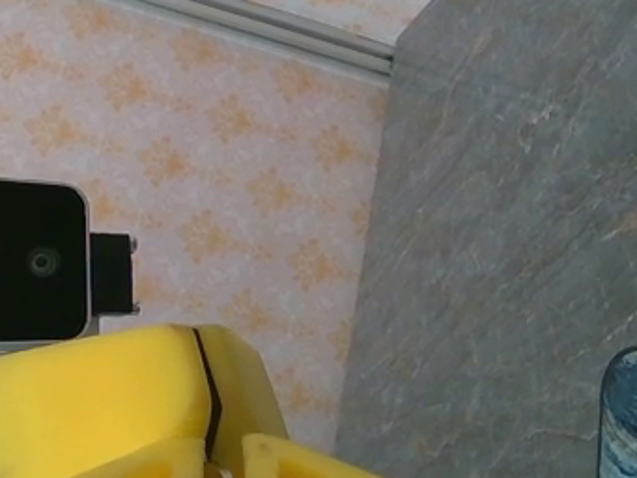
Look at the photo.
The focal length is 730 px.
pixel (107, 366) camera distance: 9.9 centimeters
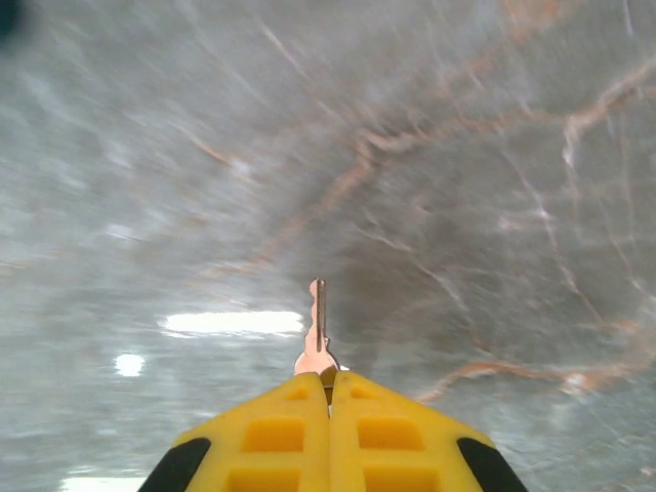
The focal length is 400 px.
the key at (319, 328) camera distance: 11.1 centimeters
